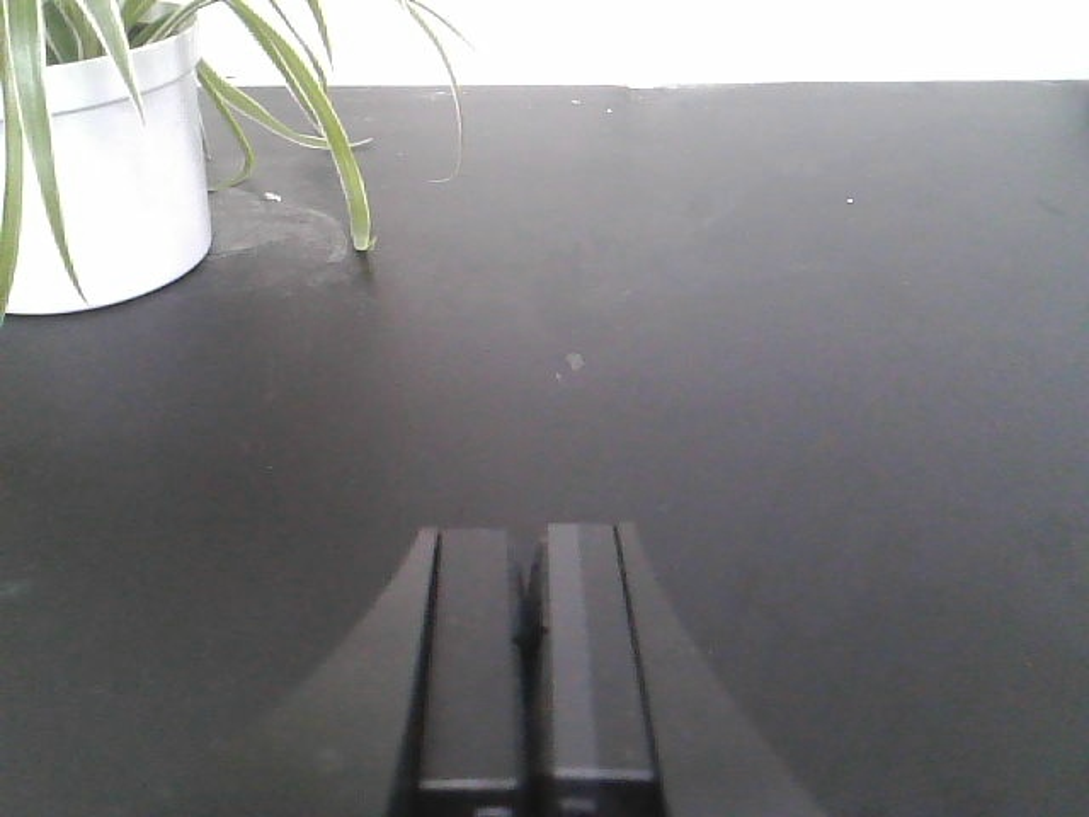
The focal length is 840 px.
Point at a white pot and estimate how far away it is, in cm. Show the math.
Location: (130, 177)
Edges: (93, 61), (112, 303)
Size in the image = √((112 − 93)² + (303 − 61)²) = 243 px
Real size ≈ 12.7 cm
Distance from the camera = focal length × real size / size in the image = 840 × 12.7 / 243 = 43.9 cm
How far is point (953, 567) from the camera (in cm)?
29.5
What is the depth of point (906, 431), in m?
0.36
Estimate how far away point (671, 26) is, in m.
0.78
